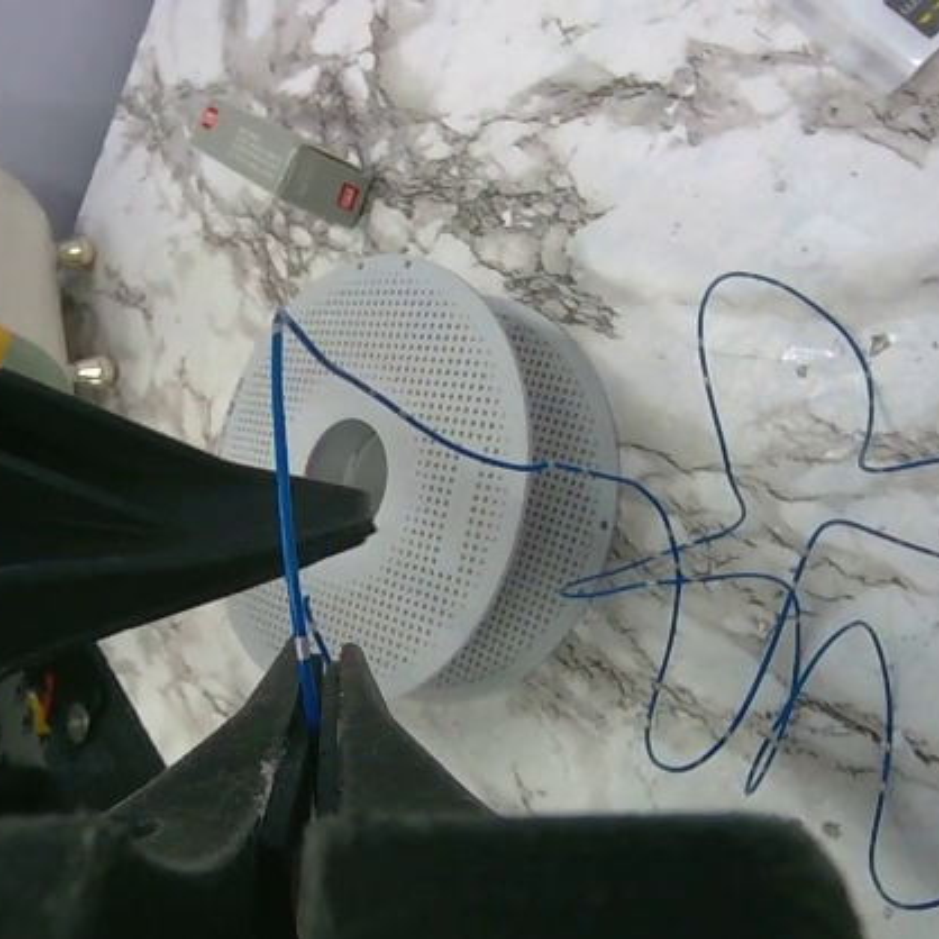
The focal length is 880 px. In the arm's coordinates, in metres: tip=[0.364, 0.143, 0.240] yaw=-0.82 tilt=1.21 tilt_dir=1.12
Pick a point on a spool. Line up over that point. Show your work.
Spool: pixel (448, 600)
Spot straight below the gripper: (807, 682)
Error right in the image ≈ -0.106 m
Error up in the image ≈ 0.035 m
Image right, in the arm's axes = (cos(yaw), sin(yaw)) = (cos(-0.82), sin(-0.82)) = (0.682, -0.731)
Image up, in the arm's axes = (-sin(yaw), cos(yaw)) = (0.731, 0.682)
Move = error right * image right + error up * image up = -0.106 * (0.682, -0.731) + 0.035 * (0.731, 0.682) = (-0.047, 0.101) m
New position = tip + move = (0.364, 0.143) + (-0.047, 0.101) = (0.317, 0.244) m
Distance to move = sqrt((-0.047)^2 + 0.101^2) = 0.111 m
Lined up already (within 0.02 m)? 0.111 >= 0.02, so no
